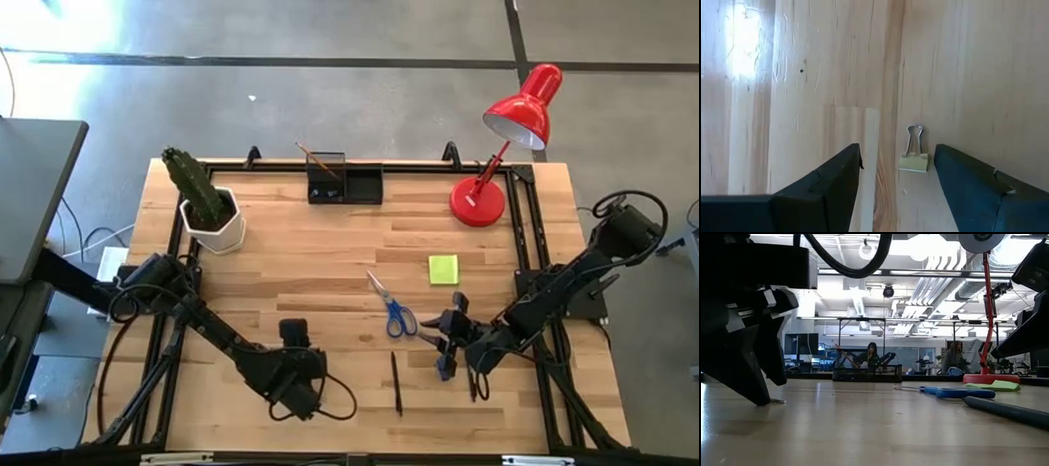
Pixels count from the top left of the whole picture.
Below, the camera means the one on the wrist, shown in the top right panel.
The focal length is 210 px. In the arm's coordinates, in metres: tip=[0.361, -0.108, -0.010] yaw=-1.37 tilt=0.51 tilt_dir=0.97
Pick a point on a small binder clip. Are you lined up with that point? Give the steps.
Small binder clip: at (912, 163)
Spot straight below the gripper: (906, 152)
Gap right in the picture ~ 0.004 m
Gap up in the picture ~ -0.006 m
Picture right, in the arm's axes = (cos(yaw), sin(yaw)) = (cos(-1.37), sin(-1.37)) = (0.199, -0.980)
Picture up, in the arm's axes = (-sin(yaw), cos(yaw)) = (0.980, 0.199)
Move = gap right * picture right + gap up * picture up = 0.004 * (0.199, -0.980) + (-0.006) * (0.980, 0.199) = (-0.005, -0.005) m
Target = tip + move = (0.361, -0.108) + (-0.005, -0.005) = (0.356, -0.113) m
Length of the move = sqrt((-0.005)**2 + (-0.005)**2) = 0.007 m
Lined up (within 0.02 m)? 0.007 < 0.02, so yes
